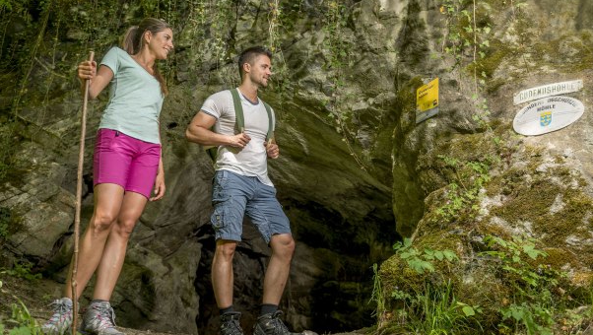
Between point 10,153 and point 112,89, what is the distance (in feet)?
10.3

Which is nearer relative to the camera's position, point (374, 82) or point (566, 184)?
point (566, 184)

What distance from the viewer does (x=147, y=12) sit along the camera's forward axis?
6651 millimetres

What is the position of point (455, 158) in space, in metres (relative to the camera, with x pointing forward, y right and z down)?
(4.27, 1.18, -0.07)

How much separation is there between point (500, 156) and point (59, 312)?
9.97ft

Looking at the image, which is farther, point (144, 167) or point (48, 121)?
point (48, 121)

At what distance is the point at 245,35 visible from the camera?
6156 millimetres

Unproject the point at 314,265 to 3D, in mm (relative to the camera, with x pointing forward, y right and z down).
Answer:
(8018, 253, 1357)

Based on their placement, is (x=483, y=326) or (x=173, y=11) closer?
(x=483, y=326)

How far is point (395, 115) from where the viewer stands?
17.7 ft

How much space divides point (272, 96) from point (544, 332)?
3.78 m

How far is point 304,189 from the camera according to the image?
286 inches

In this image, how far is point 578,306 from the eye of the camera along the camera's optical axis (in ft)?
10.5

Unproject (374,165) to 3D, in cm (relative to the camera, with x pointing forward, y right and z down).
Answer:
(581, 79, -2)

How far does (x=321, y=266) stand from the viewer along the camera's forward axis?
802 cm

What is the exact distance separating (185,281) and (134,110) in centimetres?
411

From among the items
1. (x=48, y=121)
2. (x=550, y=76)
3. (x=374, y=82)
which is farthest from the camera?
(x=48, y=121)

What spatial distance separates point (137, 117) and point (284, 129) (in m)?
2.69

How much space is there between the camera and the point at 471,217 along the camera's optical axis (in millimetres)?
3810

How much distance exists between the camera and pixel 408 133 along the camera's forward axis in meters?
4.85

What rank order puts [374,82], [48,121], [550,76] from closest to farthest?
[550,76] → [374,82] → [48,121]

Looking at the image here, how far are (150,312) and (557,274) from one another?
4.95 m

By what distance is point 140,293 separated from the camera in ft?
22.6
